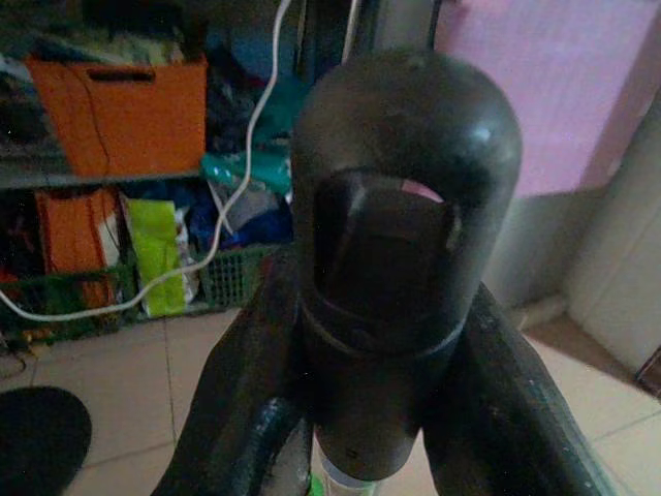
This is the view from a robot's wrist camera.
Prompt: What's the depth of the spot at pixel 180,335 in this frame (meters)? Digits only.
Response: 1.02

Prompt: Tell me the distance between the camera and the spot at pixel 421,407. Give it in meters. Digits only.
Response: 0.07

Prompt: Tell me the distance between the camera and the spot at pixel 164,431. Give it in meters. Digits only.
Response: 0.84

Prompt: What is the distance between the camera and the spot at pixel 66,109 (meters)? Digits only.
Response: 0.66

